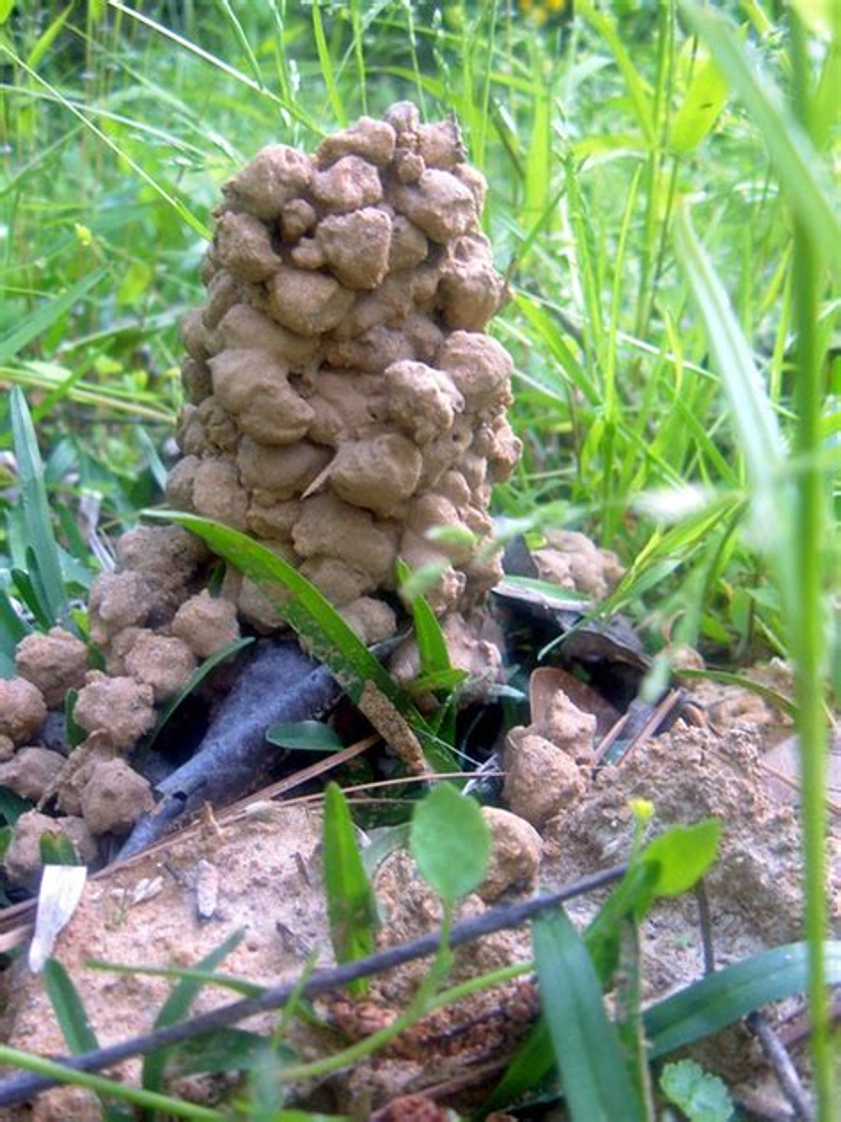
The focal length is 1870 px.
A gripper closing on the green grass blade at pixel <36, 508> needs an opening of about 1 cm.
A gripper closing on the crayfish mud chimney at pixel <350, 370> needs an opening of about 10 cm.
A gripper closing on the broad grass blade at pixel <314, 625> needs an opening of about 1 cm.
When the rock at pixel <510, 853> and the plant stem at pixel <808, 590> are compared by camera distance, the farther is the rock.
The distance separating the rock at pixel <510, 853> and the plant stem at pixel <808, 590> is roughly 16 cm.
